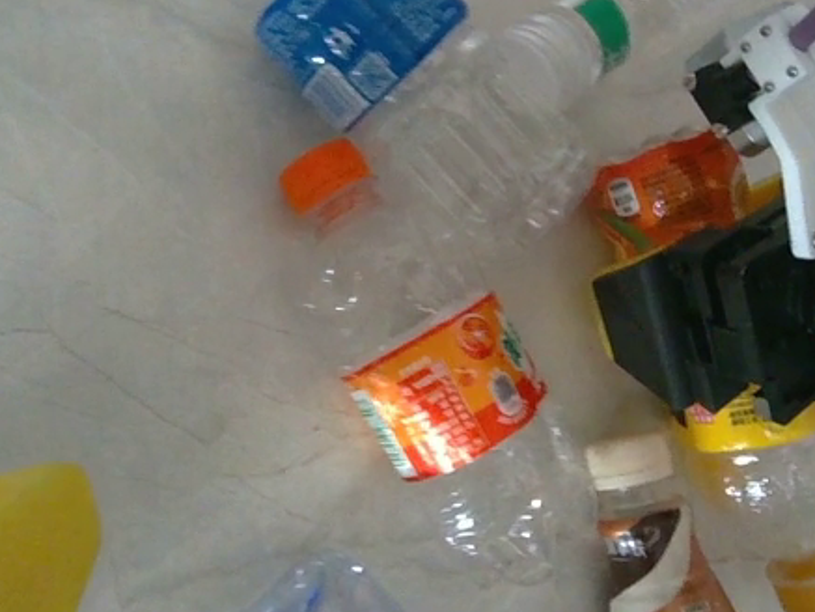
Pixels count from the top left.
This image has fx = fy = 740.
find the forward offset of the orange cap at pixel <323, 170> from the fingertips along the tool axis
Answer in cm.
16.0 cm in the pointing direction.

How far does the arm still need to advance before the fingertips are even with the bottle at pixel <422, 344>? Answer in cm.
The bottle at pixel <422, 344>: 12.1 cm.

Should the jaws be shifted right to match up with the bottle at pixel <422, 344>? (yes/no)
No.

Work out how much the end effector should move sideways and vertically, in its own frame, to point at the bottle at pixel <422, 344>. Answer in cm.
It's 1.1 cm to the left and 6.1 cm down.

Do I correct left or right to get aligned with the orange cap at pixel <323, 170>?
Pretty sure it's left.

